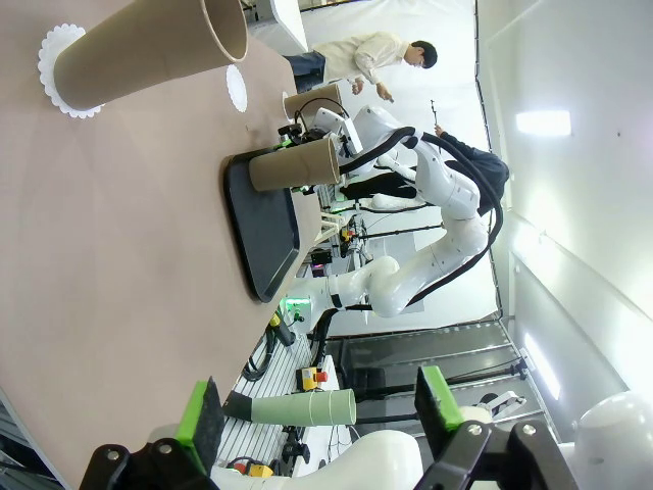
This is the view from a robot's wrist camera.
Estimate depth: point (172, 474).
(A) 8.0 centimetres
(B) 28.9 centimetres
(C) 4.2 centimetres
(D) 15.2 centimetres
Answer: (A)
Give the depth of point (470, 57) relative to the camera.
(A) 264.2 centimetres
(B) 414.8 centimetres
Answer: (A)
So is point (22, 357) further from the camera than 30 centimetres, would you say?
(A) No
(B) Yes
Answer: (A)
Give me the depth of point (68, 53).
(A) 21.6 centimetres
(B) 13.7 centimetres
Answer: (A)
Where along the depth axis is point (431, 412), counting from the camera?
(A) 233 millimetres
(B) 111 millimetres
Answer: (B)
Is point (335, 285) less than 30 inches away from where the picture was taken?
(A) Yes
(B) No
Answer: (B)
